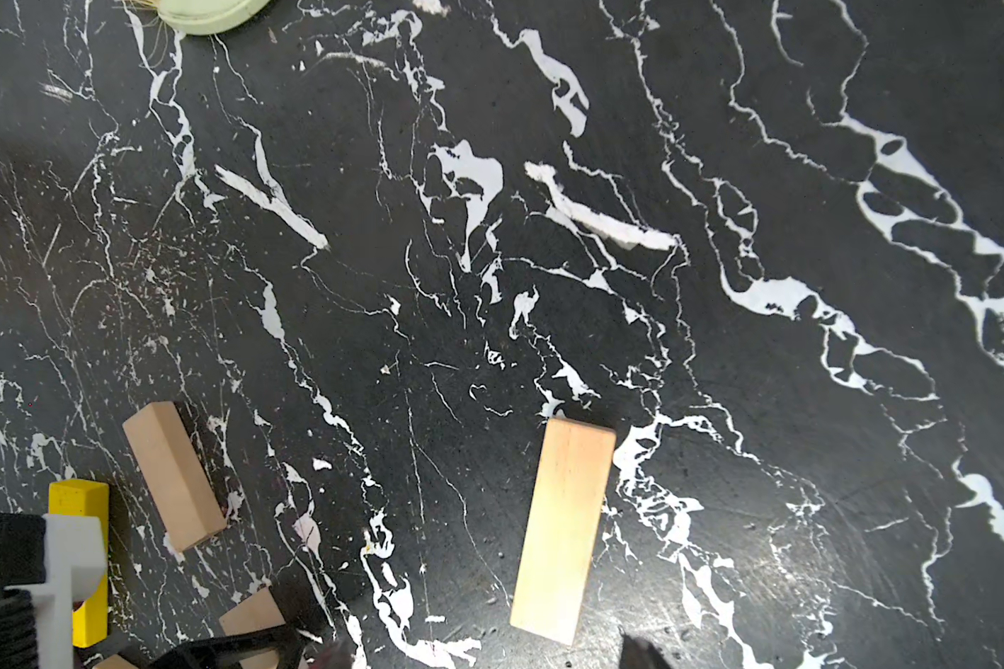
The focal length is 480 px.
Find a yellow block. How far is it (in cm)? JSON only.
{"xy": [80, 498], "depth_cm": 27.8}
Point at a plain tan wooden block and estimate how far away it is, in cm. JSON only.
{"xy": [575, 451], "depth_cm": 20.3}
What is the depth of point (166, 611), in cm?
28.4
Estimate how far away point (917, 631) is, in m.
0.187
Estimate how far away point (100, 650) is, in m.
0.300
